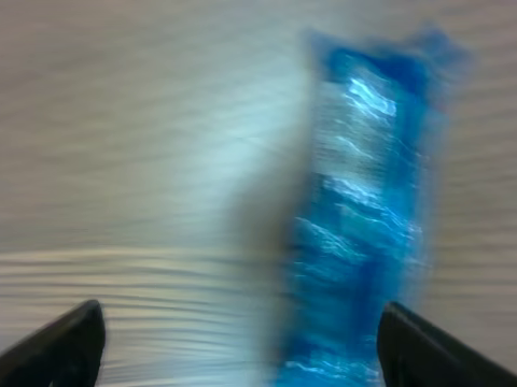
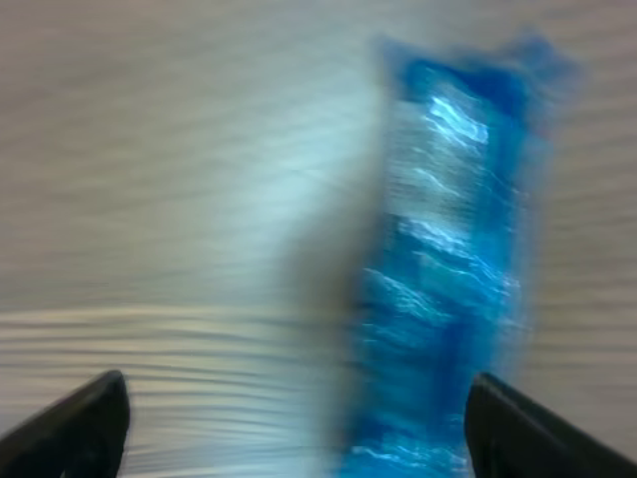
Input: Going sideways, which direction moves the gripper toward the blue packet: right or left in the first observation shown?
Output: right
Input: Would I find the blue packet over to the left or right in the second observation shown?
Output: right
